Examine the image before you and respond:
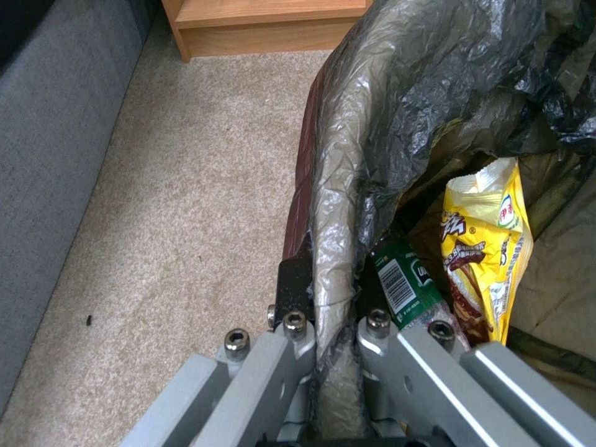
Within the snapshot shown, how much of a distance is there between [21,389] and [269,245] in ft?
1.166

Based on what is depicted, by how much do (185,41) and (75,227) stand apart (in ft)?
1.175

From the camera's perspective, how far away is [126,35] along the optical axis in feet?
2.081

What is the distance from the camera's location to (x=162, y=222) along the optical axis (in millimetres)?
485

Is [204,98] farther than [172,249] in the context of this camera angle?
Yes

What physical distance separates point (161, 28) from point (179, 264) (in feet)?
1.662

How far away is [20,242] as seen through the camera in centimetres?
40.0

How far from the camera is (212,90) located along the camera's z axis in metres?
0.611

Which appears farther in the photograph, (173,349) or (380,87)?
(173,349)

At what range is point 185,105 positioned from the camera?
1.963 feet

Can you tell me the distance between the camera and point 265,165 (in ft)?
1.680

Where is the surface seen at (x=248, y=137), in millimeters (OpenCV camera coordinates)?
(-86, -119, 544)

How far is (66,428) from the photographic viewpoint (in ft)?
1.214

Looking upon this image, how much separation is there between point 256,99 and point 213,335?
1.143 ft

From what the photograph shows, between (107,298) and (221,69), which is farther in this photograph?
(221,69)

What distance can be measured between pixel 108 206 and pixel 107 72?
20.7cm

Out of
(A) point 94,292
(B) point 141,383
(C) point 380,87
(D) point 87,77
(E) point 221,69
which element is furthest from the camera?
(E) point 221,69

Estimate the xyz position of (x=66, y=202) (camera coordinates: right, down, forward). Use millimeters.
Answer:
(-362, -28, 471)

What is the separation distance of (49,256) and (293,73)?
0.474 m

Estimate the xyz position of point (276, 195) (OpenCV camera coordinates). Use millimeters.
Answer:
(-32, -37, 483)

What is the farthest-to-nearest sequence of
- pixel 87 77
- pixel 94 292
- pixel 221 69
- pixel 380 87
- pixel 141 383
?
pixel 221 69 → pixel 87 77 → pixel 94 292 → pixel 141 383 → pixel 380 87

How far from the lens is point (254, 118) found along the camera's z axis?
0.562 meters

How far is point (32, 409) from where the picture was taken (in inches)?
15.11
